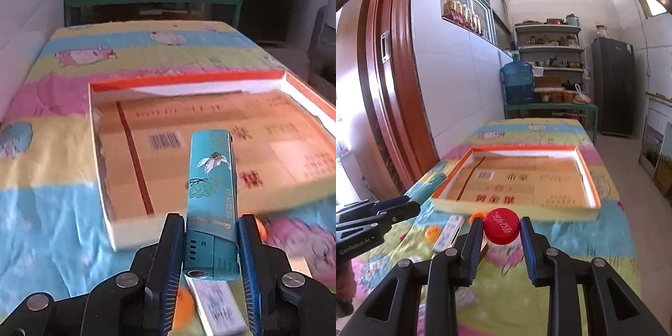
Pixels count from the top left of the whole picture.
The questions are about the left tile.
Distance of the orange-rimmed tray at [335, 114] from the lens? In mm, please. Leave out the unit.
371
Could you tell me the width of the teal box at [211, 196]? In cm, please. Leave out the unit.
2.1
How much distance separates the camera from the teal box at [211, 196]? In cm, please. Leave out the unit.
13.1
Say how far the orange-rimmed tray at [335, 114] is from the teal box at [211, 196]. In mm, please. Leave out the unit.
297
